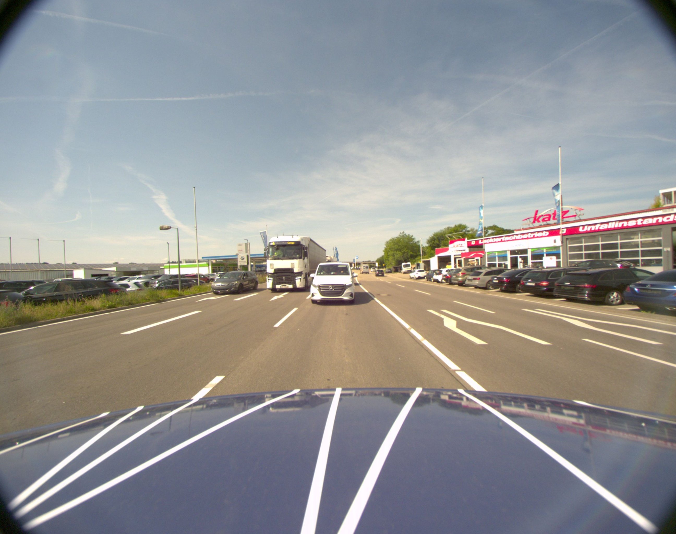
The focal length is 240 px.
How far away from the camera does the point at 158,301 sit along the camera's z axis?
1155cm

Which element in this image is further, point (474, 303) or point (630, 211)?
point (630, 211)

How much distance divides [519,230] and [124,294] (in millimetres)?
39555

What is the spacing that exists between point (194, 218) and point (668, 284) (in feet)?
77.5

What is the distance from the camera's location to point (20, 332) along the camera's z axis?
6635mm

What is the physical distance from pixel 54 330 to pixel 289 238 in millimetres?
11081

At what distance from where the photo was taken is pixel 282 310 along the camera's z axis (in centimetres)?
962

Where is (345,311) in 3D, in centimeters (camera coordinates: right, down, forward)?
(22, 156, 887)

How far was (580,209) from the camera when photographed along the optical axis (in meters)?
25.2

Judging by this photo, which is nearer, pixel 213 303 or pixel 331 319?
pixel 331 319

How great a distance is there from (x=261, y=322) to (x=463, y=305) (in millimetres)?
8052

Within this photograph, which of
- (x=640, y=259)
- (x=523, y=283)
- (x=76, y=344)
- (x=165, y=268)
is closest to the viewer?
(x=76, y=344)

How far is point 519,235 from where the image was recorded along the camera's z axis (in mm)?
25429

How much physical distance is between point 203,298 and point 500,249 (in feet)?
98.6

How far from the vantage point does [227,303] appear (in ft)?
39.0

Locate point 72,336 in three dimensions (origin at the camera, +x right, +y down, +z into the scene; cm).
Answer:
(-716, 179, 637)

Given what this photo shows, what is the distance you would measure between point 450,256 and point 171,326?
54.9 m

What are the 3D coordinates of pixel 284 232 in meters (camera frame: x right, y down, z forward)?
(-9.56, -6.37, 41.33)

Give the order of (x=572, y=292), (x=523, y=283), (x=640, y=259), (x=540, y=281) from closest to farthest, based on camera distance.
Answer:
(x=572, y=292) < (x=540, y=281) < (x=523, y=283) < (x=640, y=259)

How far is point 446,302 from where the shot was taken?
11153 mm

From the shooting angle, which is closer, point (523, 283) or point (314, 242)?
point (523, 283)

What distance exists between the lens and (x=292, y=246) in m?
15.6

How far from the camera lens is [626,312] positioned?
26.0ft
